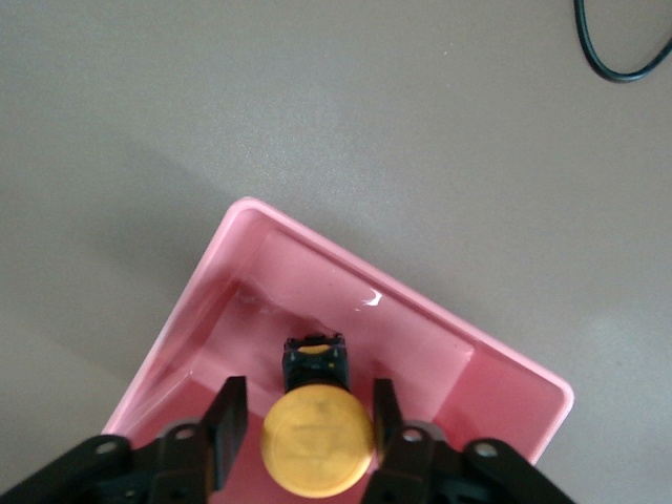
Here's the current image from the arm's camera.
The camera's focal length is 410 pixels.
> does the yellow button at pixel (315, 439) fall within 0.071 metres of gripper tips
yep
